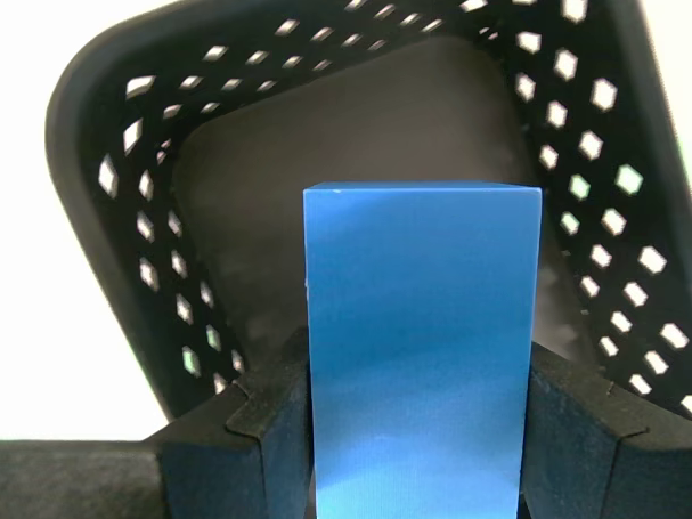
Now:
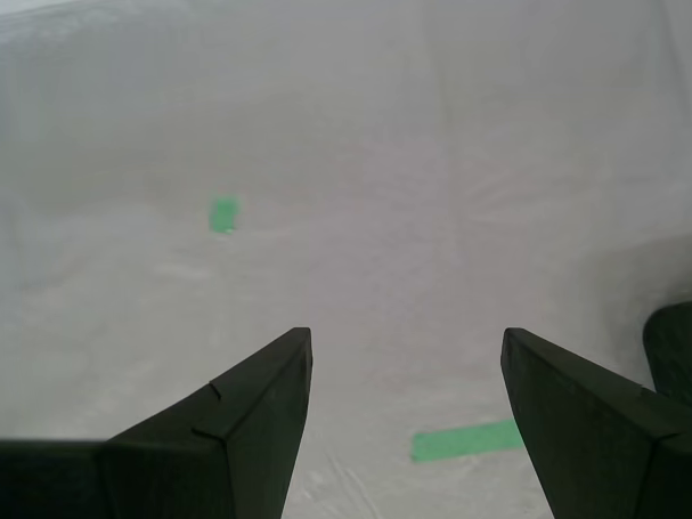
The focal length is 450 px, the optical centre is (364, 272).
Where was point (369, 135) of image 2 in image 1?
out of view
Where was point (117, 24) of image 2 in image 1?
out of view
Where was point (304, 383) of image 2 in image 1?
on the gripper
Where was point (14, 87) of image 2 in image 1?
out of view
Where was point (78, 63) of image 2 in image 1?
out of view
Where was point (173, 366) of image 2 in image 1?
out of view
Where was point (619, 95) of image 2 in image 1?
out of view
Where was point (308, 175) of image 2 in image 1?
out of view
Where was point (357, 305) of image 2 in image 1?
out of view
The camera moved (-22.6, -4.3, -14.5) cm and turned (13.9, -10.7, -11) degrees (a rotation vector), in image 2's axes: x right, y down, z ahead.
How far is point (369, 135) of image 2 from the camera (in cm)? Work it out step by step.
Match in image 1: out of view, so can't triangulate
Depth ~ 33.3 cm
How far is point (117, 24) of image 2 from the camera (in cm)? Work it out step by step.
Match in image 1: out of view, so can't triangulate
Depth ~ 35.4 cm
